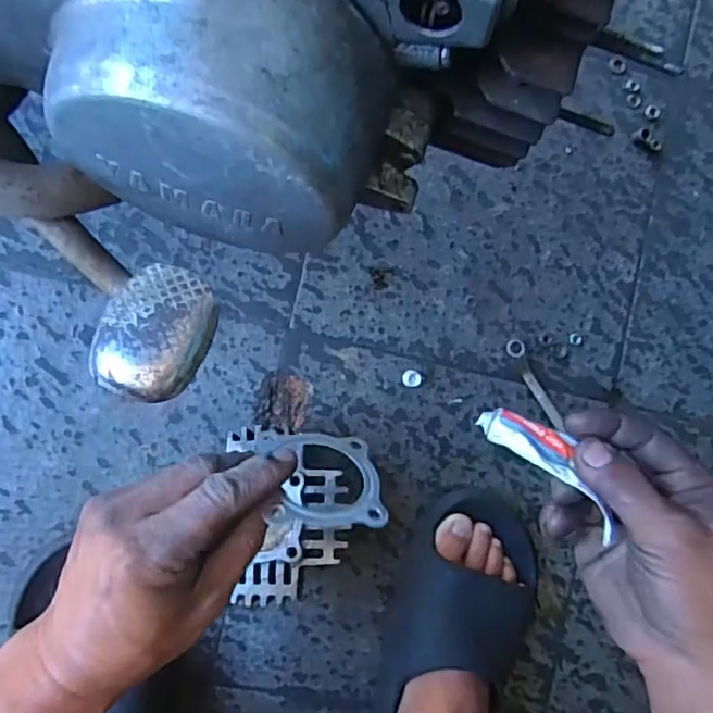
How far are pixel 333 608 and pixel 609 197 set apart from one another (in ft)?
1.413

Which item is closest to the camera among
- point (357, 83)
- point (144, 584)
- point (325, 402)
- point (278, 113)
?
point (278, 113)

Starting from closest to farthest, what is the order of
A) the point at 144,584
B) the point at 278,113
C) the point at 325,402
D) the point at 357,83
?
the point at 278,113, the point at 357,83, the point at 144,584, the point at 325,402

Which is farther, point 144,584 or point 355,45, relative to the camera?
point 144,584

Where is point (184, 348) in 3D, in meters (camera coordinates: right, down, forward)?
(-0.064, -0.003, 0.229)

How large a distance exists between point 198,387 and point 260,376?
5.0 cm

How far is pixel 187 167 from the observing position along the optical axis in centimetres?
22.4

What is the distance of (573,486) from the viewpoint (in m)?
0.316

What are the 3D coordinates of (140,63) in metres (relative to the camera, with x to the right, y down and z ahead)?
(-0.067, -0.091, 0.193)

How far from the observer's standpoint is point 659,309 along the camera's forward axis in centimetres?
55.8

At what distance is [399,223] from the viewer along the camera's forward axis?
20.78 inches

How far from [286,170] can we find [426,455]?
0.363 meters

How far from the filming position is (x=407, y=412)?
527 millimetres

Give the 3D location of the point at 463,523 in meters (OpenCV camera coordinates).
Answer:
(0.089, 0.138, 0.513)

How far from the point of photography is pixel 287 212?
0.790 ft

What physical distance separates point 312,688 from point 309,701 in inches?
0.44

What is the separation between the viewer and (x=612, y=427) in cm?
32.1

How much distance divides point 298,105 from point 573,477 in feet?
0.739

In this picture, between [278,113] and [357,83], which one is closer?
[278,113]

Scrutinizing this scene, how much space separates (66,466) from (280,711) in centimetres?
26.7

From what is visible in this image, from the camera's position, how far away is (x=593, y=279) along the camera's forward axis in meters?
0.549

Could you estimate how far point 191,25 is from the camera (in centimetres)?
19.2
